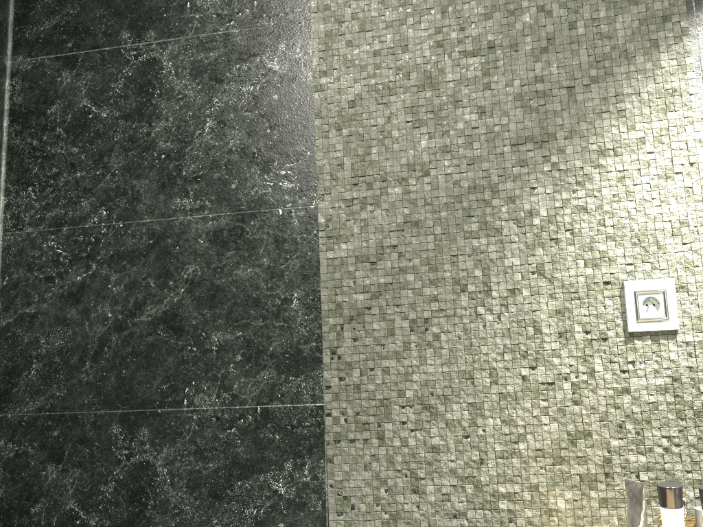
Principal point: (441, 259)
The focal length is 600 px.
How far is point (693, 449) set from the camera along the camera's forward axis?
1451mm

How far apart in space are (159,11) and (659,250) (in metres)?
1.65

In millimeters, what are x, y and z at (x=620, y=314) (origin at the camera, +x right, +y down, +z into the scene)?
(455, 141, 1520)

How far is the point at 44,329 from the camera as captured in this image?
1790 millimetres

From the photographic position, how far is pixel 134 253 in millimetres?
1773

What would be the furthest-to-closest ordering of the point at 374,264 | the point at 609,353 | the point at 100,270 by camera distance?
the point at 100,270 → the point at 374,264 → the point at 609,353

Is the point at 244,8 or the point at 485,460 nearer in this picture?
the point at 485,460

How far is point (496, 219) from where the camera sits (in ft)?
5.26

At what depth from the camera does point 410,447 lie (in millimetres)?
1563

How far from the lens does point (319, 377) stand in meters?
1.63

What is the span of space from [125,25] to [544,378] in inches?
65.4

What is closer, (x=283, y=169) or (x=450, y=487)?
(x=450, y=487)

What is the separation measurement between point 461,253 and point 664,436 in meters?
0.68

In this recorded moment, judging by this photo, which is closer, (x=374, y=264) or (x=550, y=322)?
(x=550, y=322)

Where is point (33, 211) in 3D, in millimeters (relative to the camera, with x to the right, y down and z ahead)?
(-1258, -148, 1850)

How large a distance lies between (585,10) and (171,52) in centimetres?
124

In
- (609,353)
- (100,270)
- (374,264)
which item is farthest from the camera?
(100,270)

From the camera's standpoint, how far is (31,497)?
1728mm

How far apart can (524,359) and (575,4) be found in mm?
972

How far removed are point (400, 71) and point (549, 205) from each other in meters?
0.57

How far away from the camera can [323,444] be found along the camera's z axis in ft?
5.27

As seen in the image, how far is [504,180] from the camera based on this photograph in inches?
63.5

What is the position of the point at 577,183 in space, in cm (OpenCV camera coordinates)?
(36, -20, 158)
